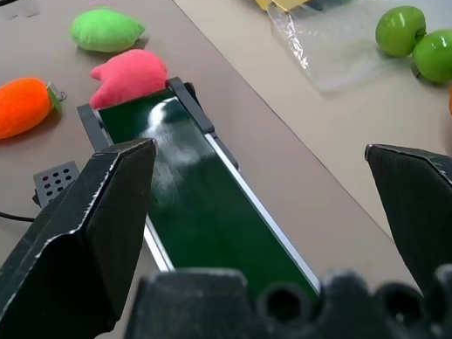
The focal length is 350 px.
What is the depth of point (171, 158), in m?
0.310
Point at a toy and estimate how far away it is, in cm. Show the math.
Location: (101, 29)
Opposite edges: (71, 30), (144, 30)
Span in the image = 144 - 71 = 73 px
Actual span ≈ 10.2 cm
Distance from the camera = focal length * actual span / span in the image = 350 * 10.2 / 73 = 48.9 cm
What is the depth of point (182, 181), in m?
0.292
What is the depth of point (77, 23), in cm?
49.2
